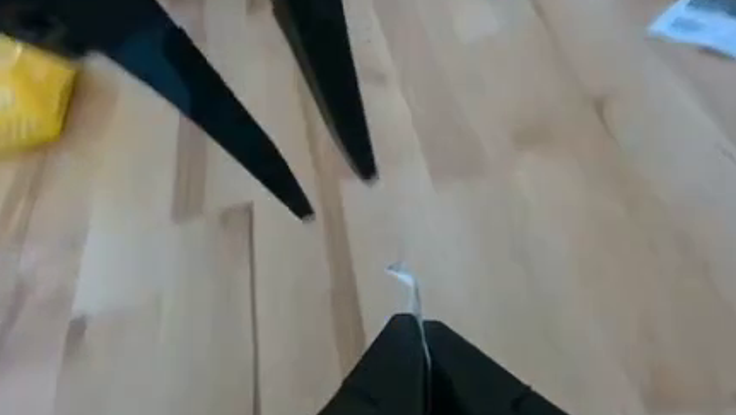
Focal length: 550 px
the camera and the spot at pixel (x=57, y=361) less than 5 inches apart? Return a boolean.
false
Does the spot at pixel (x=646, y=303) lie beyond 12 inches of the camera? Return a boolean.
false
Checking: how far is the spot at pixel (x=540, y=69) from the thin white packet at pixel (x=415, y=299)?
about 6.2 inches
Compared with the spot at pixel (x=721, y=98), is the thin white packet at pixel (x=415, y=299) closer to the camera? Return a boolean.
true
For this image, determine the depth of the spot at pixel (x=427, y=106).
about 11.8 inches
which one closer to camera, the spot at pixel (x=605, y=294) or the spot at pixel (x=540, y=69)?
the spot at pixel (x=605, y=294)
